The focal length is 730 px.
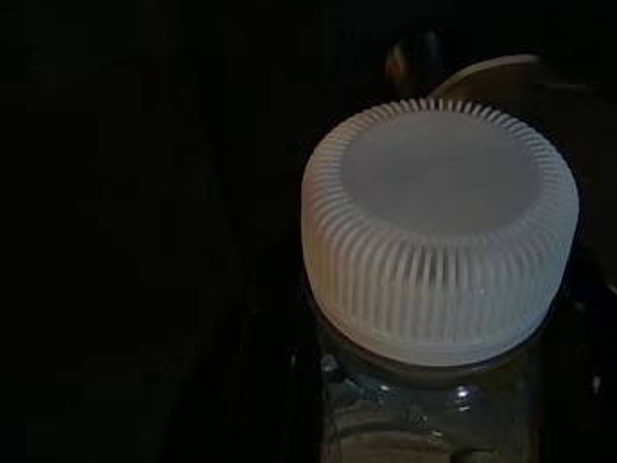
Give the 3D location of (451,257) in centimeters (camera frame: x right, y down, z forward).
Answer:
(1.4, 0.2, 6.9)

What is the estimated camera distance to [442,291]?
6.9cm

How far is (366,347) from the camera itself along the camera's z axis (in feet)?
0.24

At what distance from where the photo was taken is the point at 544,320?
0.246ft

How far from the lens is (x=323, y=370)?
0.08 m

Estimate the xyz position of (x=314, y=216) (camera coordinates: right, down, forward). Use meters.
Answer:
(0.001, -0.002, 0.073)

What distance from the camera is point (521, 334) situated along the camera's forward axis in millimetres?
73

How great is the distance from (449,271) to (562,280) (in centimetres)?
1.5

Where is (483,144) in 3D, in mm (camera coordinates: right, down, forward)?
(20, -10, 80)

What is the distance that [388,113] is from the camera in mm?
85

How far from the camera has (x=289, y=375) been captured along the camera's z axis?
7.4cm

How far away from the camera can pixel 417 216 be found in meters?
0.07

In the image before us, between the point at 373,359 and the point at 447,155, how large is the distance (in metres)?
0.02

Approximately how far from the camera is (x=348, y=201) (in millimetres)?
73
